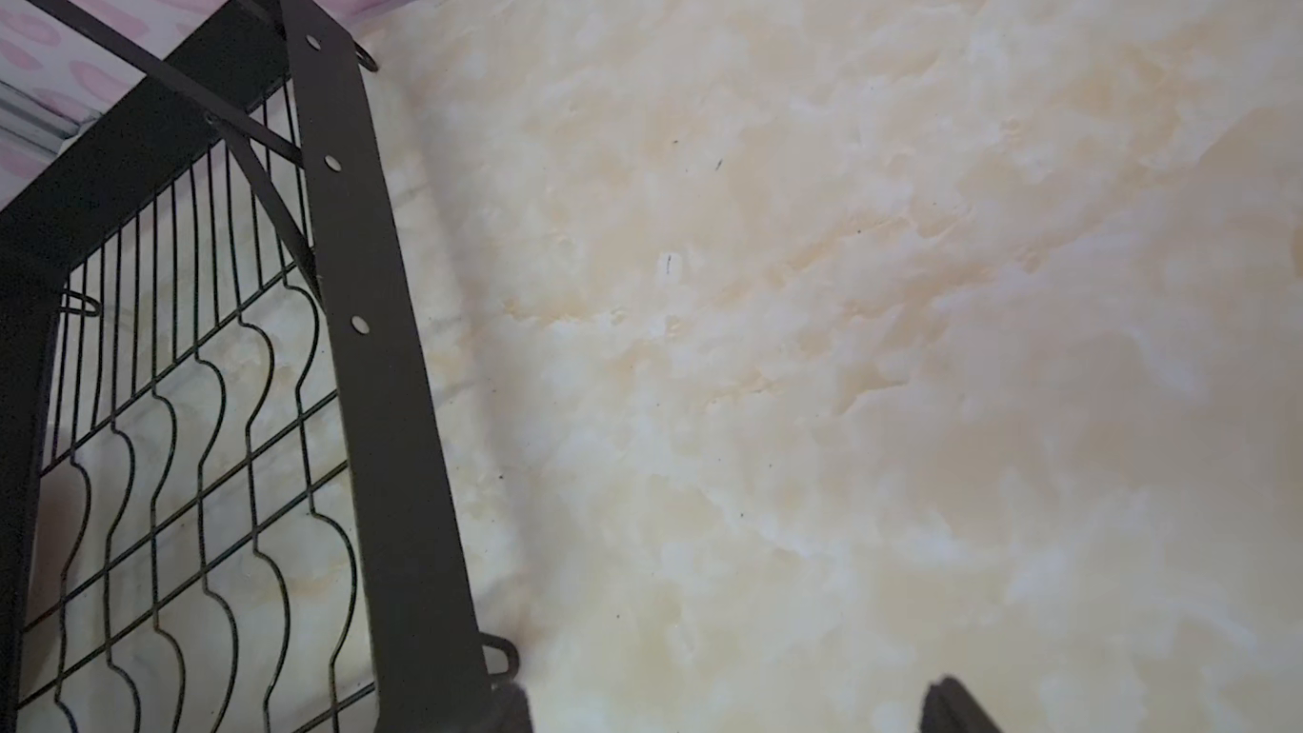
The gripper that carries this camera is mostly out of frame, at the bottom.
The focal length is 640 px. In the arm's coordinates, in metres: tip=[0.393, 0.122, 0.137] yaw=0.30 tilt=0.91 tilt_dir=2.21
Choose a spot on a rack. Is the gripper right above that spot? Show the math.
Rack: at (383, 373)
Where the gripper would land: (876, 671)
Error right in the image ~ -0.180 m
Error up in the image ~ 0.101 m
Image right, in the arm's axes = (cos(yaw), sin(yaw)) = (cos(0.30), sin(0.30)) = (0.955, 0.296)
Image up, in the arm's axes = (-sin(yaw), cos(yaw)) = (-0.296, 0.955)
Move = error right * image right + error up * image up = -0.180 * (0.955, 0.296) + 0.101 * (-0.296, 0.955) = (-0.202, 0.043) m
Target = tip + move = (0.393, 0.122) + (-0.202, 0.043) = (0.191, 0.165) m
Length of the move = sqrt((-0.202)**2 + 0.043**2) = 0.207 m
Lined up (within 0.02 m)? 0.207 >= 0.02, so no
